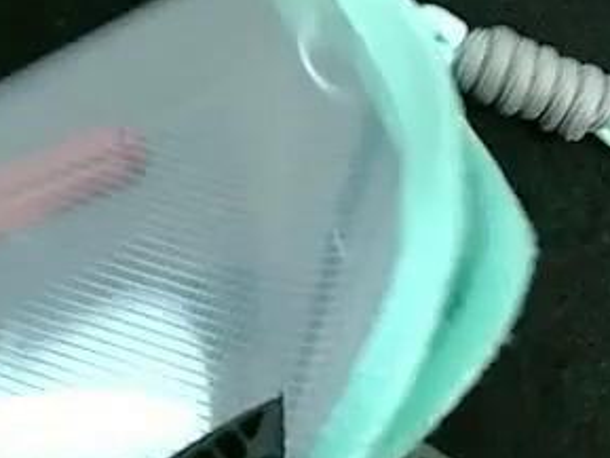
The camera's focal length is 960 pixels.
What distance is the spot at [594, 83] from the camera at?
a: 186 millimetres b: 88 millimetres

a

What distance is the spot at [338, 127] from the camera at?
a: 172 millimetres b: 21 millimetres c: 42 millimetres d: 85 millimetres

a

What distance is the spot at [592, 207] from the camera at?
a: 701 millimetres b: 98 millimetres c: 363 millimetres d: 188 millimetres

d

